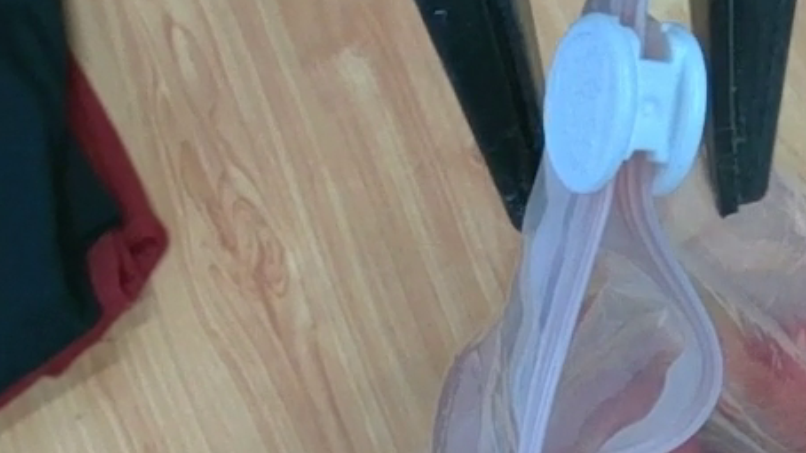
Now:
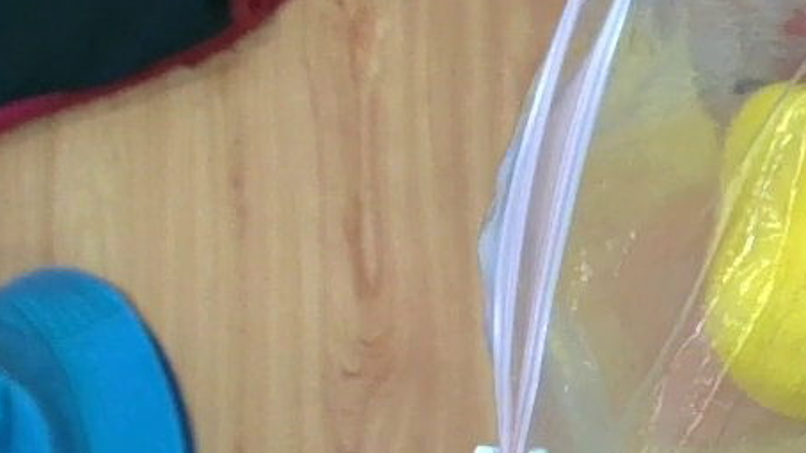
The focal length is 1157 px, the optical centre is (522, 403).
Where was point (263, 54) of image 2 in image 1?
[147, 333]
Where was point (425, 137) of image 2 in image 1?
[400, 381]
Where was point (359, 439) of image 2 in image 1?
out of view
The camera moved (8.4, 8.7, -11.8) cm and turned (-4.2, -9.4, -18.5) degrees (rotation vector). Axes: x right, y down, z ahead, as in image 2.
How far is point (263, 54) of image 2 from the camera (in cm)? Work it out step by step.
Same point in image 1: (147, 333)
Lens distortion: small
Without the rotation = (147, 333) rotated by (4.2, 9.4, 18.5) degrees = (395, 170)
Disparity in x = 395 - 263 = 132 px
Pixels from centre = 395 - 522 = -127 px
Depth = (focal length * move right - pixels from centre * move ahead) / disparity = (1157 * 8.4 - (-127) * (-11.8)) / 132 = (9718.8 - 1498.6) / 132 = 8220.2 / 132 = 62.3 cm
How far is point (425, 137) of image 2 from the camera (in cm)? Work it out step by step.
Same point in image 1: (400, 381)
Lens distortion: small
Without the rotation = (400, 381) rotated by (4.2, 9.4, 18.5) degrees = (614, 290)
Disparity in x = 614 - 425 = 189 px
Pixels from centre = 614 - 522 = 92 px
Depth = (focal length * move right - pixels from centre * move ahead) / disparity = (1157 * 8.4 - 92 * (-11.8)) / 189 = (9718.8 - (-1085.6)) / 189 = 10804.4 / 189 = 57.2 cm
